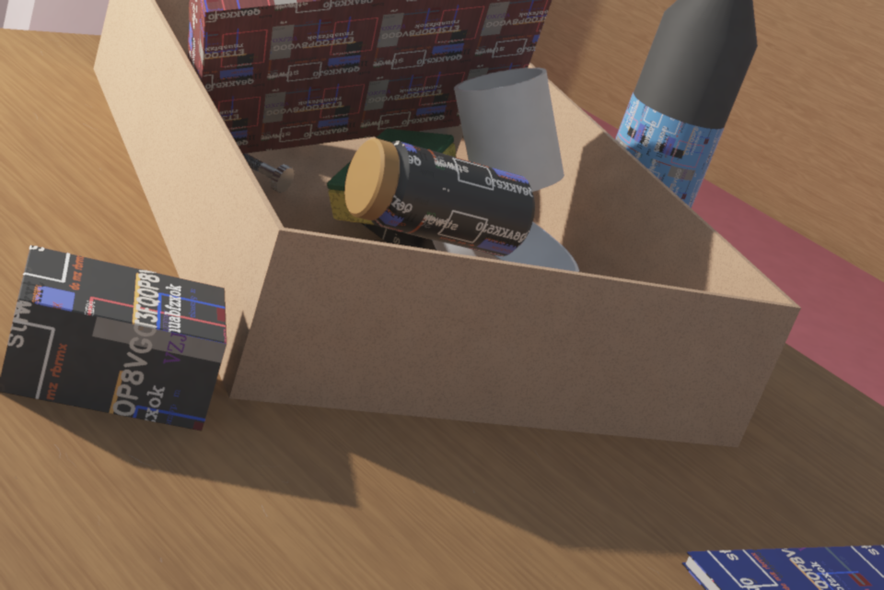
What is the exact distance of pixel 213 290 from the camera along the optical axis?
938 mm

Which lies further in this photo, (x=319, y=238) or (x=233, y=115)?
(x=233, y=115)

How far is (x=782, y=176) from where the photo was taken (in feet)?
13.409

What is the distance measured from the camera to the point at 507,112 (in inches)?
45.86

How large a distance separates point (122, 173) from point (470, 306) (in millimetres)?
389

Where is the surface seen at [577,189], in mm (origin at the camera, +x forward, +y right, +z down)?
(1376, 125, -97)

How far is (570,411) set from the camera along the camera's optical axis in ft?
3.456

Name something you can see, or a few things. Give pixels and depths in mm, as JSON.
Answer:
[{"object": "bolt", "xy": [275, 175], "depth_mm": 1280}, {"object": "box", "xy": [115, 339], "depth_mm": 870}]

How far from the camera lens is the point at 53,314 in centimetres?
85.7

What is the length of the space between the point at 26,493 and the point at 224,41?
1.423ft

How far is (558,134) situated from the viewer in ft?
4.661

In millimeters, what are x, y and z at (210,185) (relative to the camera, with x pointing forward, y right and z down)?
(1046, -161, -76)

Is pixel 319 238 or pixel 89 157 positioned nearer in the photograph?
pixel 319 238

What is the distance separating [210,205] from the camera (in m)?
1.041

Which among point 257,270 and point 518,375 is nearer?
point 257,270

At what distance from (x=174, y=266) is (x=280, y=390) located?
186mm

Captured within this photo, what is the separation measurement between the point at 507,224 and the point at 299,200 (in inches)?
11.37

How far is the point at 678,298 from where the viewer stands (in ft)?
3.403
